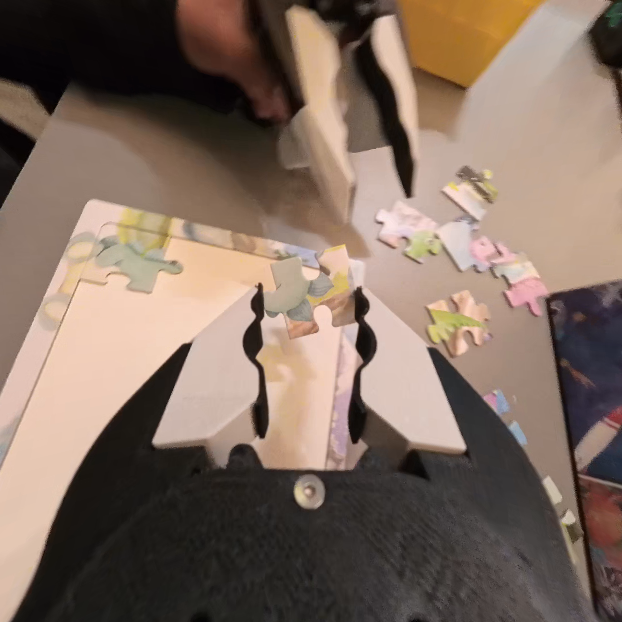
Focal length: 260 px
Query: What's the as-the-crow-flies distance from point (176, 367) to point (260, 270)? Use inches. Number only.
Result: 5.2
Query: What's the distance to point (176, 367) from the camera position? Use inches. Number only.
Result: 3.2
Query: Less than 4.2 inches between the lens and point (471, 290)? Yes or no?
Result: no
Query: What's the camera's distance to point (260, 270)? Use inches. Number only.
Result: 8.0
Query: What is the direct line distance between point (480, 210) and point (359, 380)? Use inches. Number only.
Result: 10.4
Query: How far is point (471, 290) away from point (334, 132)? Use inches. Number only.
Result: 7.0
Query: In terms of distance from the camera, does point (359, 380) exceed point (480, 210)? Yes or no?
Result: no
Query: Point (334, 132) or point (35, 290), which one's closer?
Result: point (334, 132)
